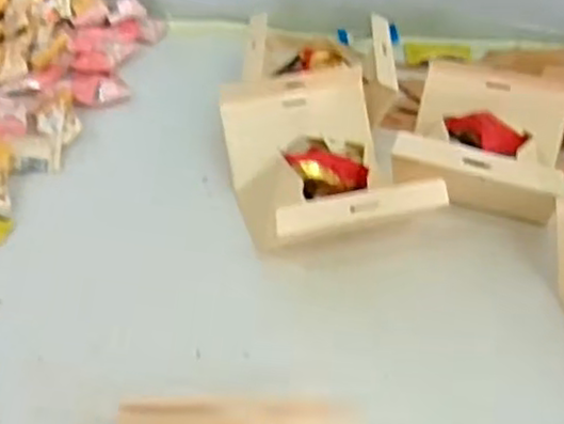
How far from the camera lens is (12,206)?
1.963 ft

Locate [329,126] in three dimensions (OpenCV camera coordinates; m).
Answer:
(0.041, -0.072, 0.634)

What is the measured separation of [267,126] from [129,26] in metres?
0.254

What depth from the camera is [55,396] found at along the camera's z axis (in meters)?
0.478

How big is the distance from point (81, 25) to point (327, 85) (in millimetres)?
287

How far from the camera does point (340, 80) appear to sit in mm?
640

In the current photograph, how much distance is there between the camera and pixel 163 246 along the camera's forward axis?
59.1 cm

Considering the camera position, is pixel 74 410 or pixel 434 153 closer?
pixel 74 410

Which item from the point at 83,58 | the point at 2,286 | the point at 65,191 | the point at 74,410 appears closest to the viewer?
the point at 74,410

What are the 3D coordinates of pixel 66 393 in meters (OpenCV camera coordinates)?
(-0.132, 0.111, 0.480)

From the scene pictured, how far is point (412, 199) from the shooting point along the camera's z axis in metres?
0.525

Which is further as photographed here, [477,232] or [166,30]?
[166,30]

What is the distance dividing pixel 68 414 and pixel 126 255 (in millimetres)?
140

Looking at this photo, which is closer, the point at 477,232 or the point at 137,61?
the point at 477,232

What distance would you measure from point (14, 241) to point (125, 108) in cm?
18.9

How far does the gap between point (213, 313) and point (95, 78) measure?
290 millimetres

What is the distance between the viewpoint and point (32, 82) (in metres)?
0.720

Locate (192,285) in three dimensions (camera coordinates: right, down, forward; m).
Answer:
(-0.065, 0.053, 0.562)

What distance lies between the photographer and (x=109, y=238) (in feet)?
1.926

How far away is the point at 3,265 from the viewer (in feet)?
1.827

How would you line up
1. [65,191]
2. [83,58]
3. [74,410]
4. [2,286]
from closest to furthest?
1. [74,410]
2. [2,286]
3. [65,191]
4. [83,58]

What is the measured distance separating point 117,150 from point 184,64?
14.9 centimetres

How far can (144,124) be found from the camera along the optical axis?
27.42 inches
